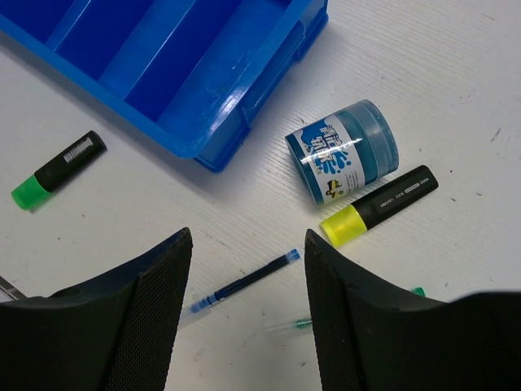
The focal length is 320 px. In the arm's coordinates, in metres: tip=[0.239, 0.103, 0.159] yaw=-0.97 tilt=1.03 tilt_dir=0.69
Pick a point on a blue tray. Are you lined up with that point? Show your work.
Blue tray: pixel (189, 69)
Where the gripper would land if lowered vertically: (275, 240)
Gap right in the picture ≈ -0.084 m
Gap up in the picture ≈ 0.166 m
Picture right, in the arm's axes = (cos(yaw), sin(yaw)) = (cos(-0.97), sin(-0.97)) = (0.565, -0.825)
Picture up, in the arm's axes = (-sin(yaw), cos(yaw)) = (0.825, 0.565)
Move = gap right × picture right + gap up × picture up = -0.084 × (0.565, -0.825) + 0.166 × (0.825, 0.565) = (0.089, 0.163) m
New position = tip + move = (0.239, 0.103) + (0.089, 0.163) = (0.328, 0.266) m
Distance to move = √(0.089² + 0.163²) = 0.186 m
Lined up (within 0.02 m)? 0.186 ≥ 0.02, so no
